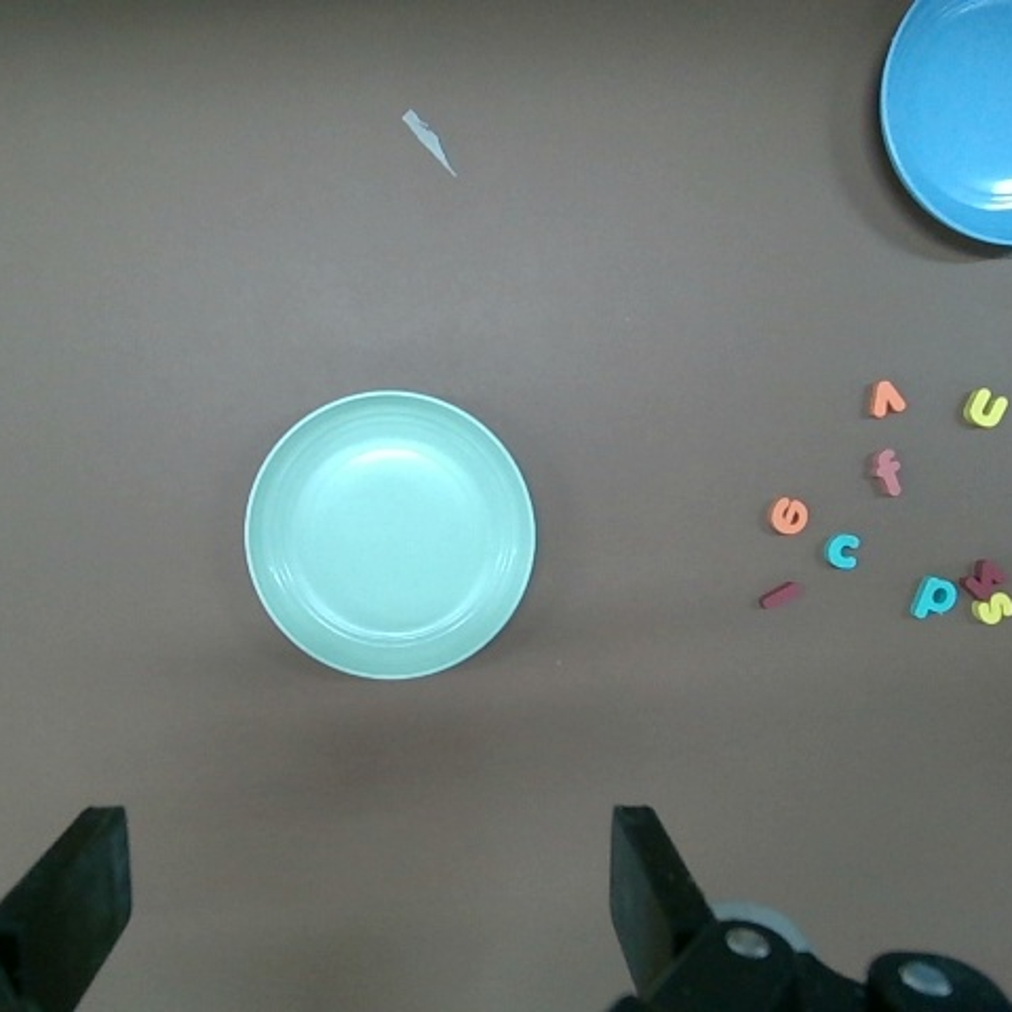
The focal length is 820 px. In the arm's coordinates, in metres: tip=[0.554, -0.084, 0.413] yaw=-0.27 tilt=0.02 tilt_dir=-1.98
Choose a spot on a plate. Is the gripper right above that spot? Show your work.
Plate: at (386, 517)
Where the gripper would land: (411, 539)
Error right in the image: about -0.017 m
Error up in the image: about 0.016 m
Image right, in the arm's axes = (cos(yaw), sin(yaw)) = (cos(-0.27), sin(-0.27)) = (0.964, -0.267)
Image up, in the arm's axes = (-sin(yaw), cos(yaw)) = (0.267, 0.964)
Move = error right * image right + error up * image up = -0.017 * (0.964, -0.267) + 0.016 * (0.267, 0.964) = (-0.012, 0.020) m
New position = tip + move = (0.554, -0.084) + (-0.012, 0.020) = (0.542, -0.064) m
Length of the move = sqrt((-0.012)^2 + 0.020^2) = 0.023 m
Lined up (within 0.02 m)? 0.023 >= 0.02, so no
